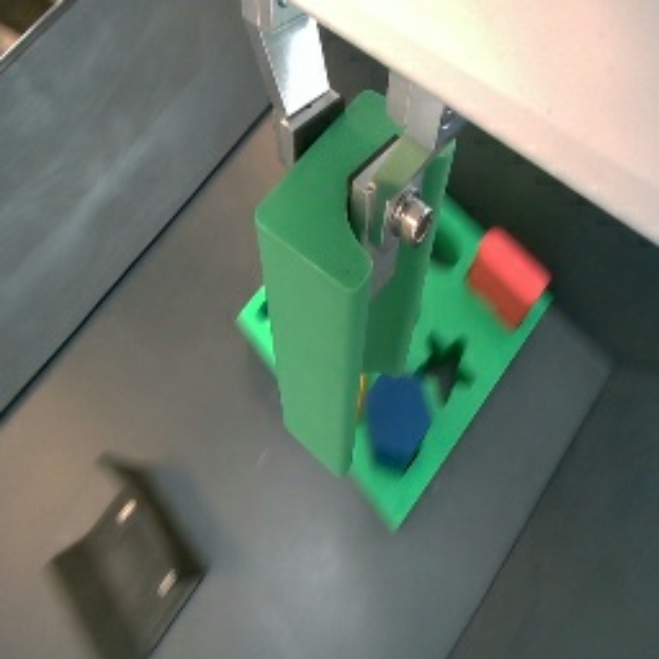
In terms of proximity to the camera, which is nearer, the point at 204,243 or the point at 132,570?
the point at 132,570

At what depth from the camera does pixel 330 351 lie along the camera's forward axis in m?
0.128

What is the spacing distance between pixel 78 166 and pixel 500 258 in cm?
48.5

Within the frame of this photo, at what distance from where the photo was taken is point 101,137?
49.1 centimetres

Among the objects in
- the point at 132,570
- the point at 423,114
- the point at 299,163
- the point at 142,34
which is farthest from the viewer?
the point at 142,34

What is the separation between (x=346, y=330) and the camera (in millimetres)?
116

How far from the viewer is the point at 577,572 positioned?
1.101 feet

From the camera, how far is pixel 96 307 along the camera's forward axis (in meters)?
0.518

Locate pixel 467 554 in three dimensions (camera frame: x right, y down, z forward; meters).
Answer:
(0.143, 0.167, 0.394)

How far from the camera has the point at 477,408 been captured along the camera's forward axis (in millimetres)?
382

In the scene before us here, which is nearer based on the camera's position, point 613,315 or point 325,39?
point 613,315

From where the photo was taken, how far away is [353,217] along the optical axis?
0.381 ft

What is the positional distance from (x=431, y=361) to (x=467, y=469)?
0.313 feet

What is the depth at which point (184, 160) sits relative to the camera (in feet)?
1.746

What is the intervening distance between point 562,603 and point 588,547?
4.3cm

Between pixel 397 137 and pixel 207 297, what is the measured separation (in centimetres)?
41.2

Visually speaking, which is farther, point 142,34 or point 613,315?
point 142,34

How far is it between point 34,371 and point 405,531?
464 millimetres

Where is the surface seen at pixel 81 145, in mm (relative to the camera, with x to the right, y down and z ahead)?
(-292, -167, 483)

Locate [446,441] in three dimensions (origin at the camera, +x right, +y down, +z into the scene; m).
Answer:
(0.117, 0.079, 0.377)

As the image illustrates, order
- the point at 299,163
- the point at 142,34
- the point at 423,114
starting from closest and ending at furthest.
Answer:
the point at 423,114 < the point at 299,163 < the point at 142,34

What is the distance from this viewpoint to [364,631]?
1.266ft

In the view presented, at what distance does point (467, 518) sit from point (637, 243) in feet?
0.800
